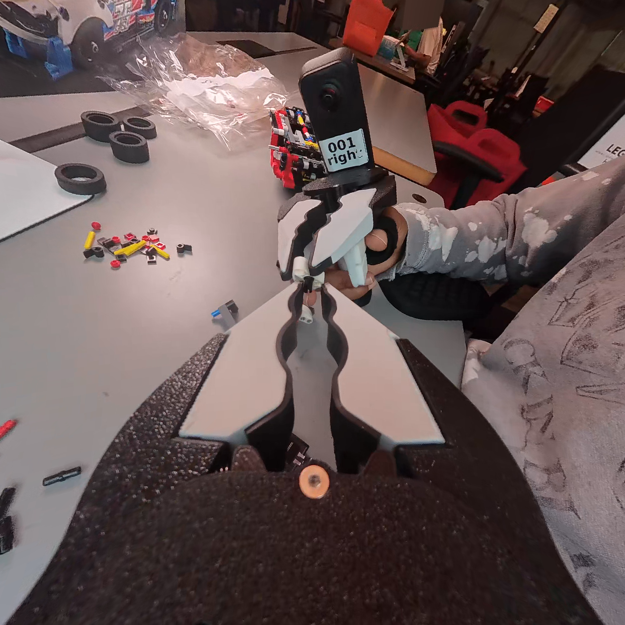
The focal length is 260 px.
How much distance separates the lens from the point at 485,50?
6.612 ft

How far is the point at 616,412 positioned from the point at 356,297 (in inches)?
7.82

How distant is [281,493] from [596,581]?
0.24 metres

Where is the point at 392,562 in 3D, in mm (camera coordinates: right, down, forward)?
(13, 40, 42)

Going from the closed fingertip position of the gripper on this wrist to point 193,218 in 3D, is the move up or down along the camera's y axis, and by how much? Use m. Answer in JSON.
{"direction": "up", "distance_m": 0.103}

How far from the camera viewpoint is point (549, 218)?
0.30m

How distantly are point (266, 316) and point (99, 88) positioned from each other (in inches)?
24.25

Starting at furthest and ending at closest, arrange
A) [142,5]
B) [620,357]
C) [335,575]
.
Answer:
[142,5], [620,357], [335,575]

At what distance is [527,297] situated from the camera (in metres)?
0.59

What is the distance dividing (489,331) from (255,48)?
43.25 inches

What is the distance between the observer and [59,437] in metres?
0.17

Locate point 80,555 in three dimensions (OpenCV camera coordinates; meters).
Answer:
(-0.040, 0.042, 0.045)

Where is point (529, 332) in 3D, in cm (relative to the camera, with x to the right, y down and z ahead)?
(21.7, 2.0, 26.3)

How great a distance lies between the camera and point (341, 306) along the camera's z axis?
11.3cm

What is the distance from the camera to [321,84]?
0.646 ft

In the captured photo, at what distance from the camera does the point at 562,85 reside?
3.98 m

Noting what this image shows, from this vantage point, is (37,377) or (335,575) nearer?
(335,575)

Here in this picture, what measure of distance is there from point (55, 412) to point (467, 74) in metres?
3.31

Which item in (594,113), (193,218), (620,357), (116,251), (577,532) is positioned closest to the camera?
(577,532)

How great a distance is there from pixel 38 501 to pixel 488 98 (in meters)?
5.77

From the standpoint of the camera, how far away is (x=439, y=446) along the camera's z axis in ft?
0.20

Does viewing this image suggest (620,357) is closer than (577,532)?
No

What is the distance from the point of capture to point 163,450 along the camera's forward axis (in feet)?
0.20

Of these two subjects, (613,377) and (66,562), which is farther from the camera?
(613,377)

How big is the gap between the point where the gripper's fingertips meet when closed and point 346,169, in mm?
158

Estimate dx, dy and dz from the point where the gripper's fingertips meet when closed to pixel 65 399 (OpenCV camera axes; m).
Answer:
(-0.169, 0.074, 0.027)

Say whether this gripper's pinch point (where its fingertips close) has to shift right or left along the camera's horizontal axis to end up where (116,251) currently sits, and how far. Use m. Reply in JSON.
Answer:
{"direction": "left", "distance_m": 0.194}
